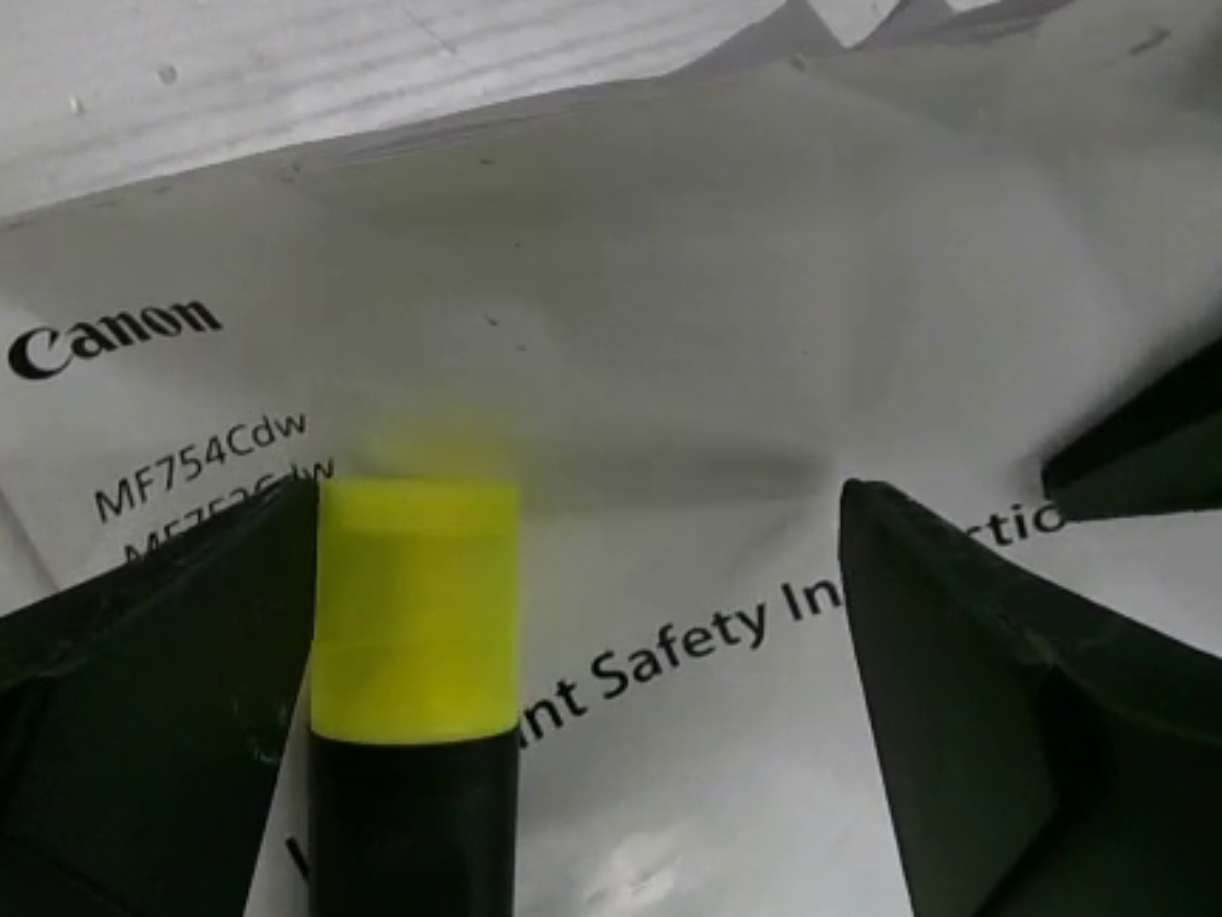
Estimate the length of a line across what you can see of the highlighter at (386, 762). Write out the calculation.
True span ≈ 2.8 cm
Endpoints: (309, 762), (516, 762)
Span in pixels = 516 - 309 = 207 px
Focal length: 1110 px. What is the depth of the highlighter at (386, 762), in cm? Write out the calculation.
Depth = focal length × true span / span in pixels = 1110 × 2.8 / 207 = 15.0 cm
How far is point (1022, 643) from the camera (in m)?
0.09
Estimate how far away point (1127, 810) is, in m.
0.07
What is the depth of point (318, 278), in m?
0.17
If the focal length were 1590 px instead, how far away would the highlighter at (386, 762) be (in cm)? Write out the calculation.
Depth = focal length × true span / span in pixels = 1590 × 2.8 / 207 = 21.5 cm
